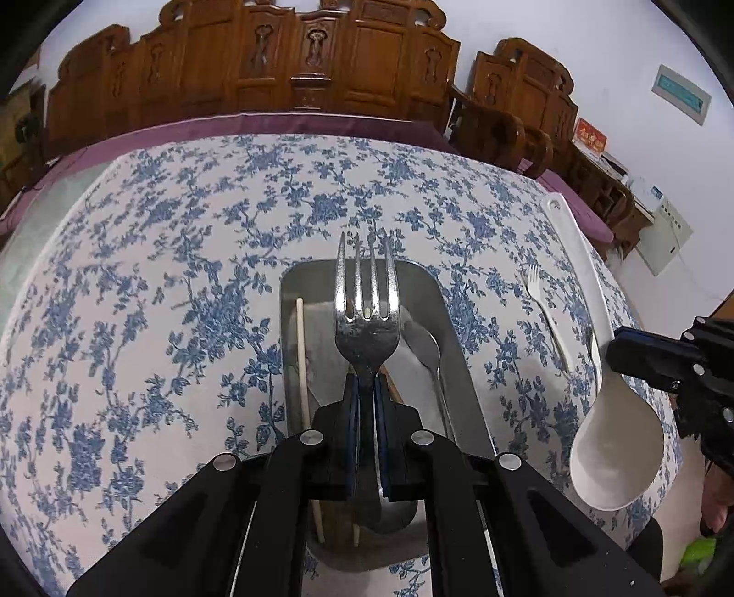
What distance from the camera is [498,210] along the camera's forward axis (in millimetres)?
445

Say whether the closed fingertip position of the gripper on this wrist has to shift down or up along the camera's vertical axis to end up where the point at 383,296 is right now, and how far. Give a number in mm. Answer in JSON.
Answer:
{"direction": "up", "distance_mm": 41}

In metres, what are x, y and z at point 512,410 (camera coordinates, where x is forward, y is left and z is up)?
(0.228, -0.137, -0.091)

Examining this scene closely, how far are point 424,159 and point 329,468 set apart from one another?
0.57m

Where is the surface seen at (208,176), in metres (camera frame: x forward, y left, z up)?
(0.349, 0.245, 0.210)

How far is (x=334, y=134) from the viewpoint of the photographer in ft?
2.50

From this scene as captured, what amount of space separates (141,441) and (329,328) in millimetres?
191

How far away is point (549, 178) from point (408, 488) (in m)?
1.43

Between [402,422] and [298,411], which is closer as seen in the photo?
[402,422]

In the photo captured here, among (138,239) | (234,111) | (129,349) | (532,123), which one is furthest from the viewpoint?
(532,123)

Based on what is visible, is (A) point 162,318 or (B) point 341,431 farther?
(A) point 162,318

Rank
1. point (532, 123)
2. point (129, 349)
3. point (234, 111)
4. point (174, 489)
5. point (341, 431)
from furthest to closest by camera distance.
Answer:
point (532, 123) > point (234, 111) > point (129, 349) > point (174, 489) > point (341, 431)

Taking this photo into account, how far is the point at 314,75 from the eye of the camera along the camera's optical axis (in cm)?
80.9

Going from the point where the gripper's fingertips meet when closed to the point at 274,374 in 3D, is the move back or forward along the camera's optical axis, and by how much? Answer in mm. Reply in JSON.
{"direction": "forward", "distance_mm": 79}

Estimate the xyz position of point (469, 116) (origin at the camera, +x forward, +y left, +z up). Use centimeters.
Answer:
(80.2, -37.7, 71.9)

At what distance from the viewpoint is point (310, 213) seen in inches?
12.98

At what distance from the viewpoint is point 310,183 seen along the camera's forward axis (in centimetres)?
37.2

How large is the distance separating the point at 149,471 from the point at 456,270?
363 mm

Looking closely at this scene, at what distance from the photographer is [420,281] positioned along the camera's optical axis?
0.23 m

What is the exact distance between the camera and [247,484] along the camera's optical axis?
65 millimetres

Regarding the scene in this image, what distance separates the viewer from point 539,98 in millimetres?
923

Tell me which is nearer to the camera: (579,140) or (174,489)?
(174,489)

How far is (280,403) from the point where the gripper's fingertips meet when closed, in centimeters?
9.8

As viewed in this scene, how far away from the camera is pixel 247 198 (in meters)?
0.33

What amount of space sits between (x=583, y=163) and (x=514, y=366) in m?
1.52

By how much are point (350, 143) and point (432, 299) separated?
0.42 metres

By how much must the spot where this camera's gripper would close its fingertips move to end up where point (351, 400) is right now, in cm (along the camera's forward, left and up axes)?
(-2.9, 0.5, 0.2)
